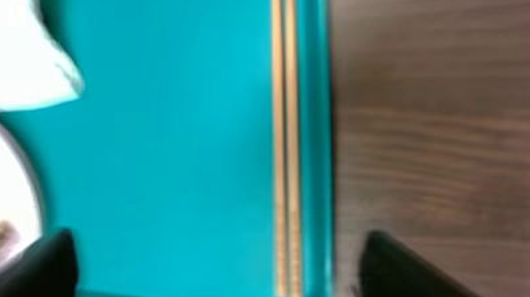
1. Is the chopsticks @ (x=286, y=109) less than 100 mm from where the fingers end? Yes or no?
No
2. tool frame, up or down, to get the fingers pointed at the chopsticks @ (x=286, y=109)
Down
